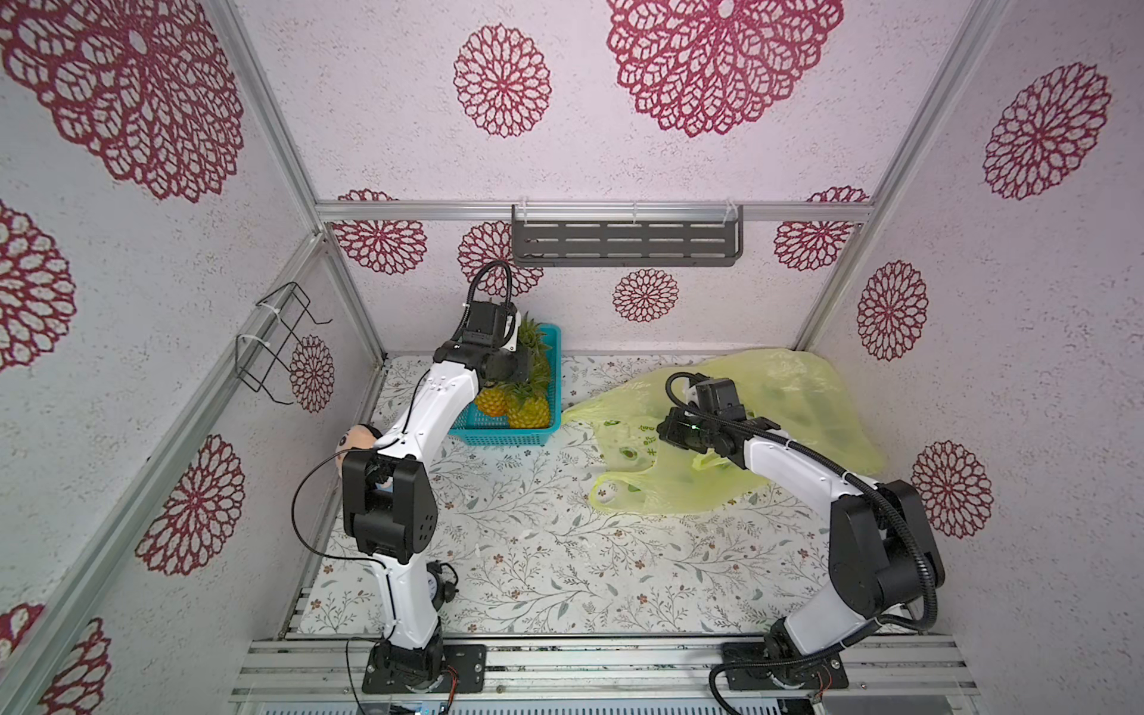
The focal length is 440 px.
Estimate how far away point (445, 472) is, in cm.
100.8
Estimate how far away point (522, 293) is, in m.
1.140
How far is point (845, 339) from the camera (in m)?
1.095
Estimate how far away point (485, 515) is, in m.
0.940
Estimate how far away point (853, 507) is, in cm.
47.1
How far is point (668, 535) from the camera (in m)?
0.913
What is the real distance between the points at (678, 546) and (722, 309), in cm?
63.5
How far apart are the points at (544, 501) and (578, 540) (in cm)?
11.3
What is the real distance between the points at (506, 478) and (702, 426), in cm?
45.3
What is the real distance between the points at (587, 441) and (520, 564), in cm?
32.4
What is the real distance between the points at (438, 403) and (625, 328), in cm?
75.0
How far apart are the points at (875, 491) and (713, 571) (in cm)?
44.4
